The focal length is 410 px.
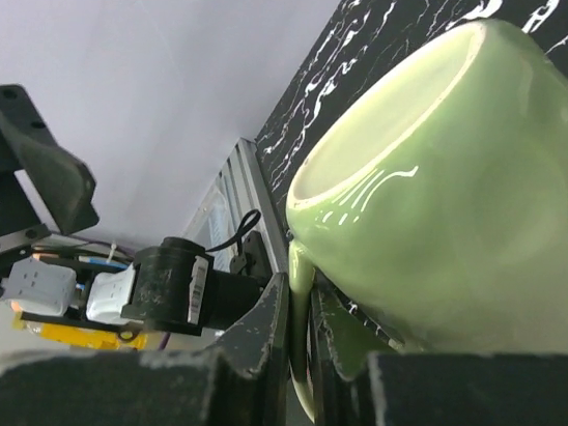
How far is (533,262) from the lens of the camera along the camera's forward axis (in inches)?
3.56

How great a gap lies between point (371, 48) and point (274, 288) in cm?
37.4

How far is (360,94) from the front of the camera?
42.1cm

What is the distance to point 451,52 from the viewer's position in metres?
0.11

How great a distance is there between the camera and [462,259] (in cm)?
9.1

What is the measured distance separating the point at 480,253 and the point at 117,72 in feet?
1.90

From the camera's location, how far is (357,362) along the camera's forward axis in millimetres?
71

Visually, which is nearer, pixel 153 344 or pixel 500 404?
pixel 500 404

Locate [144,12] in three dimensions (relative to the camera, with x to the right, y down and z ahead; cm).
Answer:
(-17.4, -24.9, 52.2)

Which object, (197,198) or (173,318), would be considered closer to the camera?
(173,318)

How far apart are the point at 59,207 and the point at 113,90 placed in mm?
401

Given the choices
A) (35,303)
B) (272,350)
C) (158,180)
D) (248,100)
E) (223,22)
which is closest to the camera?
(272,350)

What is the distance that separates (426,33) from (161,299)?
333 mm

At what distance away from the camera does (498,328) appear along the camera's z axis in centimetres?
9.8

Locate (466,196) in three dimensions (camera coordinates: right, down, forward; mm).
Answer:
(39, -4, 86)

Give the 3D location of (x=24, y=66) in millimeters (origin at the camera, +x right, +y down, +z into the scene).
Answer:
(-333, -187, 541)

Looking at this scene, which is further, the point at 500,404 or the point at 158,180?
the point at 158,180

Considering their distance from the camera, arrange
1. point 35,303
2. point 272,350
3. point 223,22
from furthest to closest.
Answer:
point 223,22
point 35,303
point 272,350

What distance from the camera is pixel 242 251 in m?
0.52

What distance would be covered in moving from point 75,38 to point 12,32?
6.8 centimetres

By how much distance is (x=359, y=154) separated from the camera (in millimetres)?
132

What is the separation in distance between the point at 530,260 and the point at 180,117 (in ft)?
1.95

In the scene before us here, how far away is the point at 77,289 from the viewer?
1.847ft
